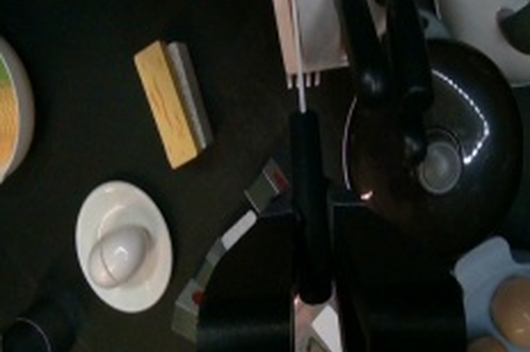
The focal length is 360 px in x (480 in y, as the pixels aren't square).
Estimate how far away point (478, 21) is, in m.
0.236
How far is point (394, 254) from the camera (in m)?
0.085
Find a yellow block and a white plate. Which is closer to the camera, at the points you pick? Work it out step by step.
Yellow block: pixel (158, 85), depth ≈ 29.1 cm
White plate: pixel (110, 206), depth ≈ 34.6 cm
Comparison: 29.1 < 34.6
Closer: yellow block
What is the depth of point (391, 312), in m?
0.071
